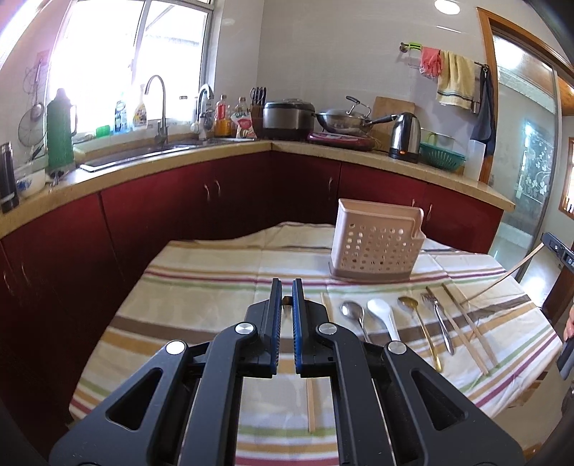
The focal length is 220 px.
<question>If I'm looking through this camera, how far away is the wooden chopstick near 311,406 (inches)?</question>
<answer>The camera is 8 in from the wooden chopstick near 311,406.</answer>
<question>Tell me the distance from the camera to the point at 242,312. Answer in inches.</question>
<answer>Close to 13 in.</answer>
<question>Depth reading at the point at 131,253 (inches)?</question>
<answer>About 21 in from the camera.</answer>
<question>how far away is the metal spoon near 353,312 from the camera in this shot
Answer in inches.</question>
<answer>Roughly 13 in from the viewpoint.</answer>
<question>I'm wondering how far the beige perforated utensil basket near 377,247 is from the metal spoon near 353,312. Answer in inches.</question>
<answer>Best guess: 5 in.</answer>
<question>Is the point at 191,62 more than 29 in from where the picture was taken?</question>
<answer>yep</answer>
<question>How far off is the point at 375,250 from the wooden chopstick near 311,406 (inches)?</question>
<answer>roughly 11 in</answer>
